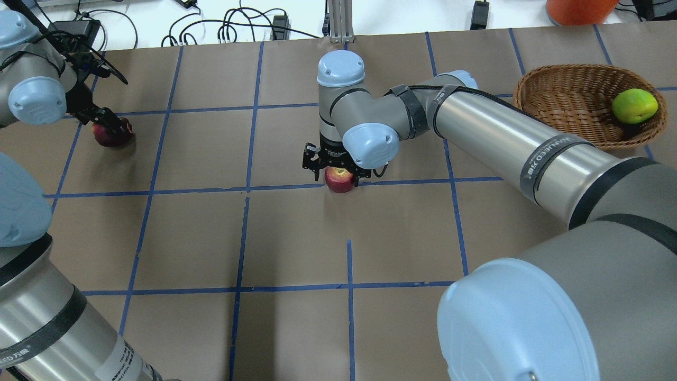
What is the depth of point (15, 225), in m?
0.328
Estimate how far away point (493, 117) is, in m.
0.441
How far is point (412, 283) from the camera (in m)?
0.779
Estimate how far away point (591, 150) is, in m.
0.346
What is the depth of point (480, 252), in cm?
79.9
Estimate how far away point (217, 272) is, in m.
0.812
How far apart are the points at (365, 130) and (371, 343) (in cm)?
44.2
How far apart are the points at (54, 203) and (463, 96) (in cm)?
97.1
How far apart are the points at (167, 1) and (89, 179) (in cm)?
73.7
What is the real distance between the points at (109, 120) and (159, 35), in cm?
54.6
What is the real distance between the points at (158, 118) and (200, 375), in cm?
65.2
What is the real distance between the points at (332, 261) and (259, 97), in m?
0.498
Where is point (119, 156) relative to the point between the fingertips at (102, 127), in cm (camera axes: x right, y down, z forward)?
1.6, 6.6, 4.3
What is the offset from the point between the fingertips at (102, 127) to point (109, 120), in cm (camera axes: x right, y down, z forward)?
7.0, -0.2, -8.3
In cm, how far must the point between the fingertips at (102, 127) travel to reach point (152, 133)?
11.3
